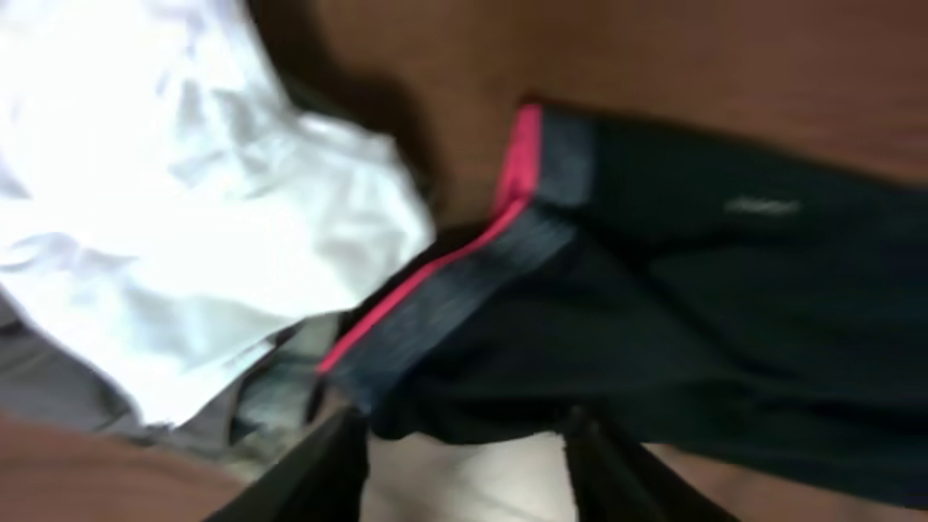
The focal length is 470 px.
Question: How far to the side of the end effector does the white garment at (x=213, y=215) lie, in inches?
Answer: left by 5.3

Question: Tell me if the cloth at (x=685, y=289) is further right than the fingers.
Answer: yep

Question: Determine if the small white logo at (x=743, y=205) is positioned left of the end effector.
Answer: nope

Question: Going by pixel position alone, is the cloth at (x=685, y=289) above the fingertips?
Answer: yep

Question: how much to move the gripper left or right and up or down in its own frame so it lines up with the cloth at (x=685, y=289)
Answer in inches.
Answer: right by 6.2, down by 3.8

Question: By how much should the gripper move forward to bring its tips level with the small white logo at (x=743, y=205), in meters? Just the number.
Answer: 0.250

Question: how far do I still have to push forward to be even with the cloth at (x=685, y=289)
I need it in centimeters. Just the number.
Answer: 22.6

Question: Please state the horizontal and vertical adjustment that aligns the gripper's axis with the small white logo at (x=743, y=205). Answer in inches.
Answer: right by 7.8, down by 1.6

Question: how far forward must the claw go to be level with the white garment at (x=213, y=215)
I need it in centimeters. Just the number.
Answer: 16.4

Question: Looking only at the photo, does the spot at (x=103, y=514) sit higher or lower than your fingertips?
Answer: lower

